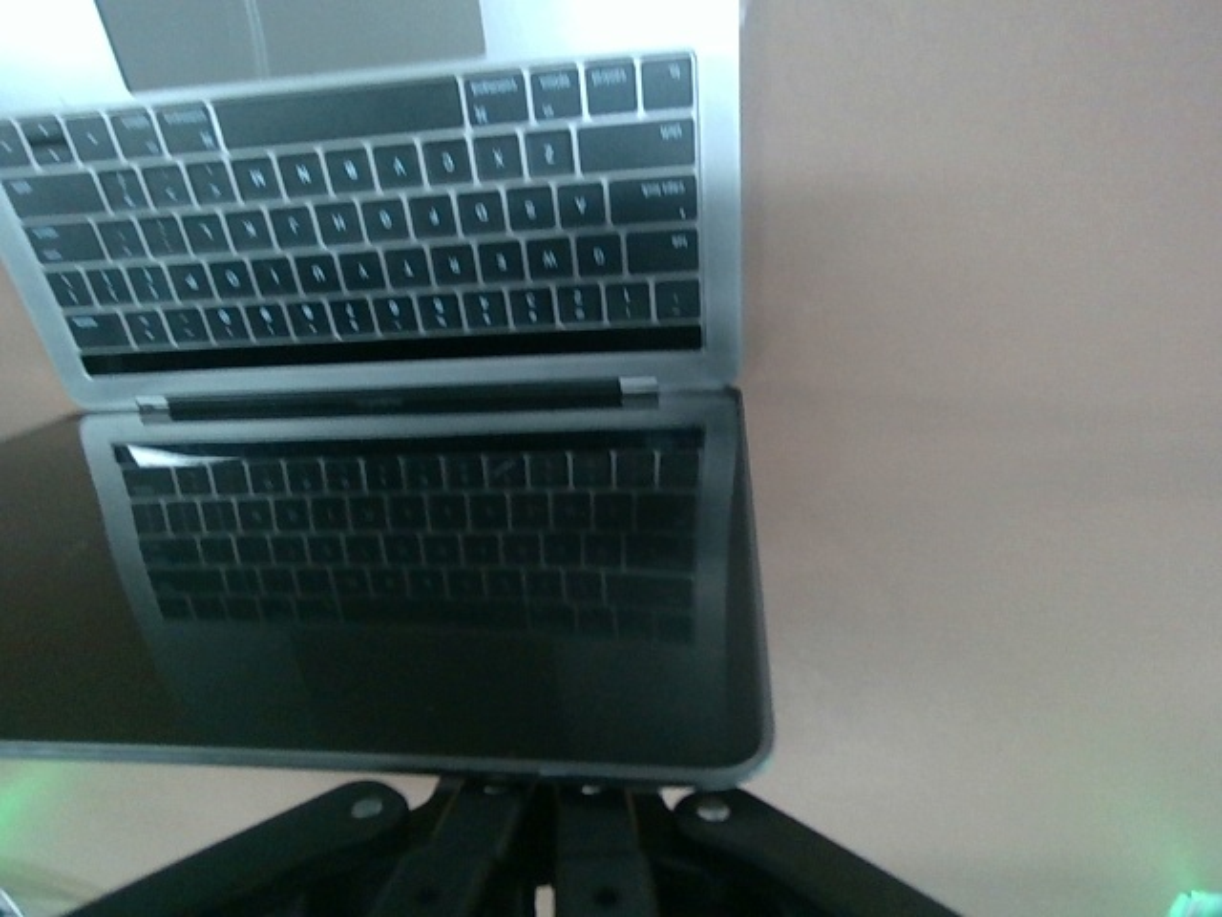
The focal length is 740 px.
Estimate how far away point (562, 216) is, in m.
0.27
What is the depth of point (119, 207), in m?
0.29
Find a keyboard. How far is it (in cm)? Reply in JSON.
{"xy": [506, 211], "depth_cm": 27.2}
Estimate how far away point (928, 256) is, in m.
0.27
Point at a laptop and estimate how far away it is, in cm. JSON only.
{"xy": [379, 281], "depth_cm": 29.1}
